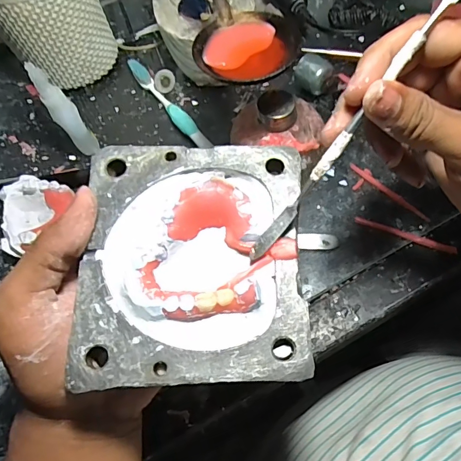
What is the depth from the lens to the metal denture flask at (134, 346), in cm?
21.5
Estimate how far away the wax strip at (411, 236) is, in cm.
32.1
